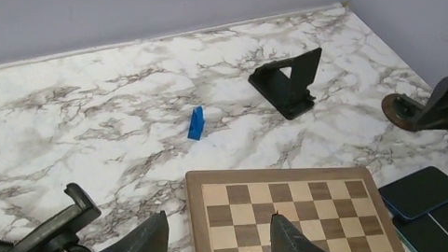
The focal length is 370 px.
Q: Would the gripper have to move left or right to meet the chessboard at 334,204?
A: Right.
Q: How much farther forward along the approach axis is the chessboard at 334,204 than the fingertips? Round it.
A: ~0.22 m.
